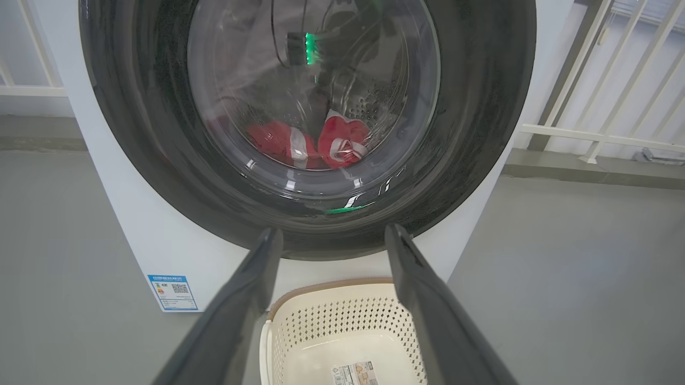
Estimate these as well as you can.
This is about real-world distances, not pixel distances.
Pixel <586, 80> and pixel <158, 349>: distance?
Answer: 173.8 centimeters
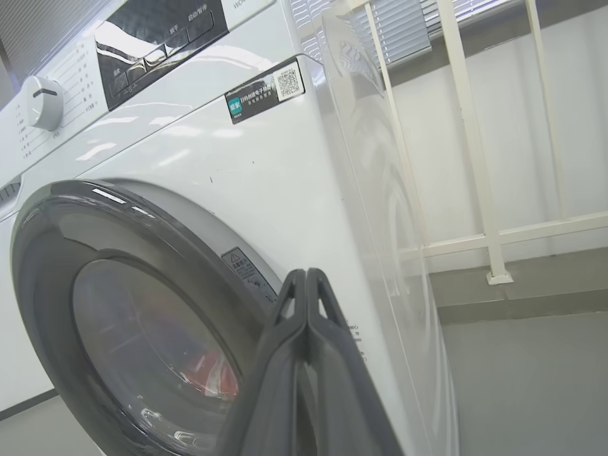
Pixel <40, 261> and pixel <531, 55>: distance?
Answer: 113.6 centimeters
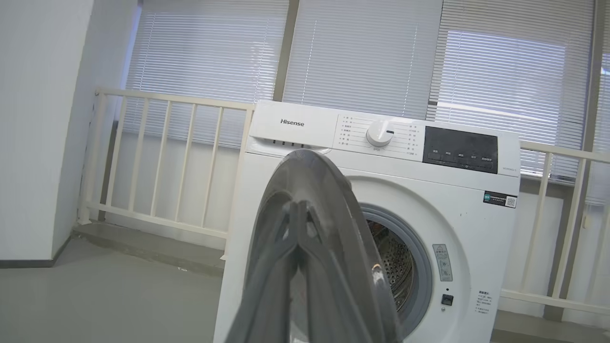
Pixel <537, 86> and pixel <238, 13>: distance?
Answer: 167.0 centimeters
